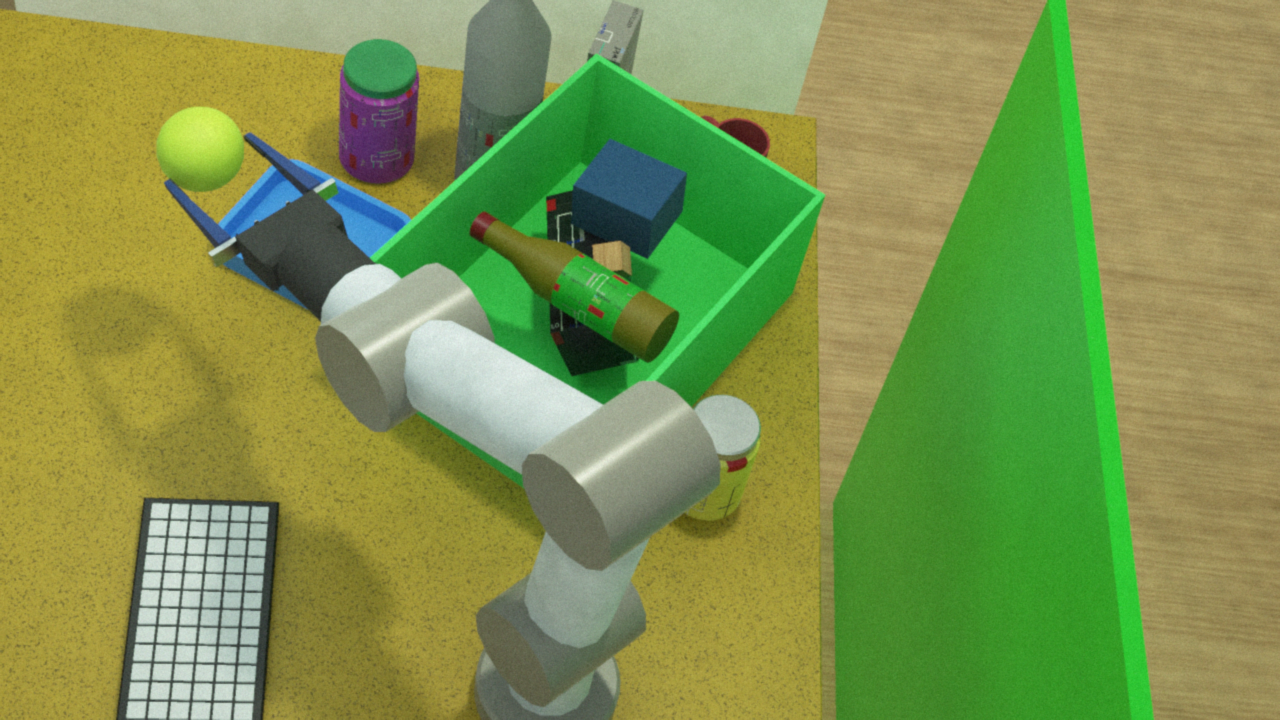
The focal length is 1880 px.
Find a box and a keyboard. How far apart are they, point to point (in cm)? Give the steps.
Box: at (628, 198), depth ≈ 193.7 cm
Keyboard: at (200, 611), depth ≈ 176.8 cm
Offset across the image ≈ 56.9 cm
Depth offset = 193.7 - 176.8 = 16.9 cm
Distance = sqrt(offset across the image^2 + depth offset^2) = sqrt(56.9^2 + 16.9^2) = 59.4 cm
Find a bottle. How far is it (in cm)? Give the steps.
Location: (583, 288)
Opposite edges: (473, 221), (668, 340)
Size in the image = sqrt((668 - 473)^2 + (340 - 221)^2) = 228 px
Actual size ≈ 23.8 cm
Distance = focal length * actual size / size in the image = 1880 * 23.8 / 228 = 196.2 cm
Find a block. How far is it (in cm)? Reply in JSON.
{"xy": [614, 257], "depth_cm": 191.5}
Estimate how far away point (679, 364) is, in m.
1.85
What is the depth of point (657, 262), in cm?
210.5
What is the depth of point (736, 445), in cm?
182.5
